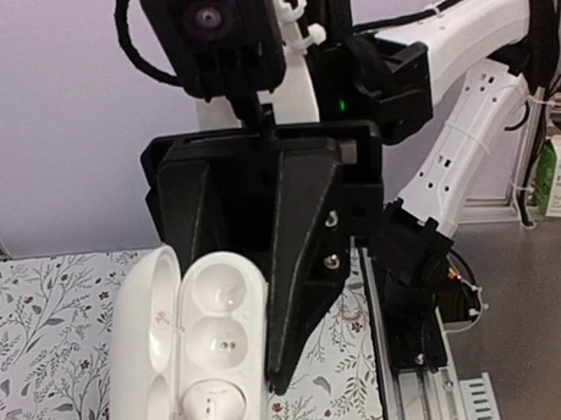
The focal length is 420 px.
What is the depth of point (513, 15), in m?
0.28
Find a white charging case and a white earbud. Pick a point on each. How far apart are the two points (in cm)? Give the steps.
White charging case: at (193, 330), depth ≈ 11.0 cm
White earbud: at (215, 404), depth ≈ 10.0 cm
Difference across the image ≈ 1.9 cm
Depth difference = 11.0 - 10.0 = 1.0 cm
Straight-line distance = √(difference across the image² + depth difference²) = √(1.9² + 1.0²) = 2.1 cm
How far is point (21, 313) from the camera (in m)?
0.62
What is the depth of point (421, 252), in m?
0.40
